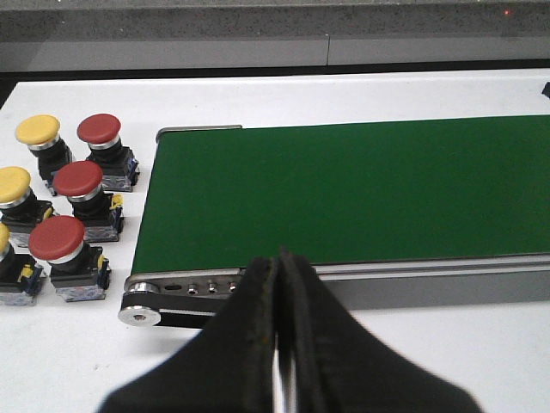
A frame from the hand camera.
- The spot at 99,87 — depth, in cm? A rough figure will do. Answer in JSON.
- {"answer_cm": 56}
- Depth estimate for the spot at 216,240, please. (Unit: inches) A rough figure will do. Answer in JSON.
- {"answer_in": 12}
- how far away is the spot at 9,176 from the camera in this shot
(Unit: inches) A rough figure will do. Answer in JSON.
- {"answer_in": 14}
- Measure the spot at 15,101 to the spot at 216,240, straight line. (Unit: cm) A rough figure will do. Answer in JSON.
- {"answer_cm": 40}
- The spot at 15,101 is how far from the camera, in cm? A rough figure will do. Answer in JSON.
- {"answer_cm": 54}
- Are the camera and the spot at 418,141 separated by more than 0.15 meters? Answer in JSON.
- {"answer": true}
